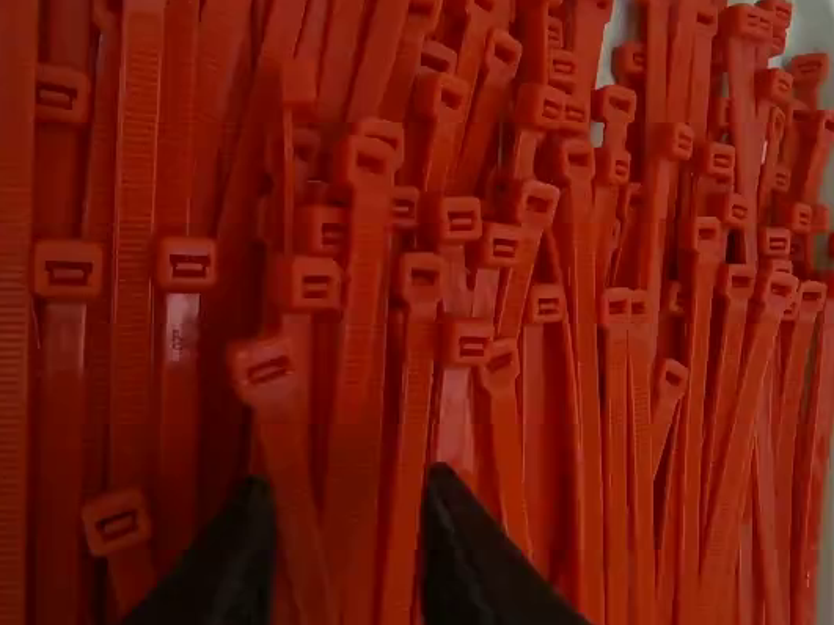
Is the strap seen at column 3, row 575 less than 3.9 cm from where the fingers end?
nope

